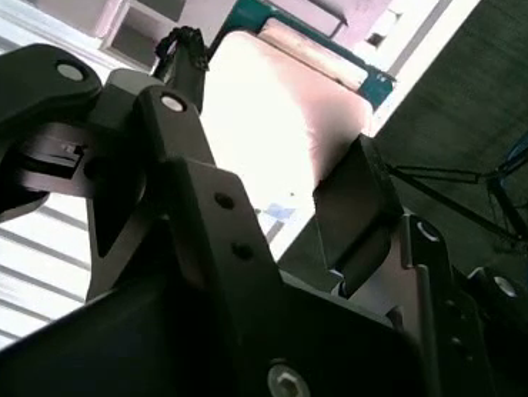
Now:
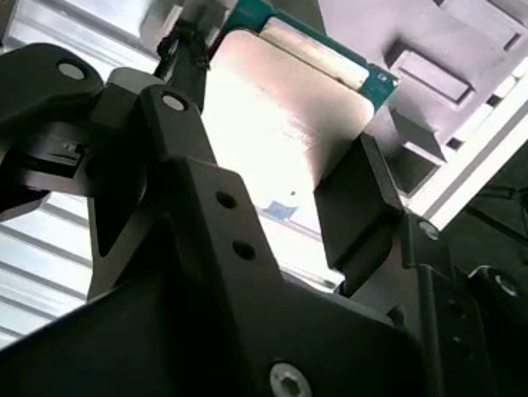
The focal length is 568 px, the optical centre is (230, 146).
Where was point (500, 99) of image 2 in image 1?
[381, 37]
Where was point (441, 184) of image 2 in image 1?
hidden
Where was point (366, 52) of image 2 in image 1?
out of view
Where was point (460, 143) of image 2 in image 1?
hidden
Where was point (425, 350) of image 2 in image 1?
on the gripper
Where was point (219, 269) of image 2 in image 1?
on the gripper
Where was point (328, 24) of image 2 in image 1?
out of view
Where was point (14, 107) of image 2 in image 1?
on the gripper
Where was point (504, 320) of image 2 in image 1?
on the gripper
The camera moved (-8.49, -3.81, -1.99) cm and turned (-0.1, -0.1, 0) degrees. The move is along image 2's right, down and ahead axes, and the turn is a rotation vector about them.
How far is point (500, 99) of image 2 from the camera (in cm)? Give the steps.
In image 1: (381, 37)
Lens distortion: small
Without the rotation = (381, 37) rotated by (0.1, 0.1, 0) degrees = (382, 36)
Shift in x = 382 - 500 = -118 px
Pixels from centre = 382 - 230 = 152 px
Depth = (focal length * move right - pixels from centre * move ahead) / shift = (568 * (-8.49) - 152 * (-1.99)) / (-118) = (-4822.32 - (-302.48)) / (-118) = -4519.84 / (-118) = 38.3 cm
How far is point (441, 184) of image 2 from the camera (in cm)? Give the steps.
In image 1: hidden, so can't triangulate
Depth: about 42.0 cm
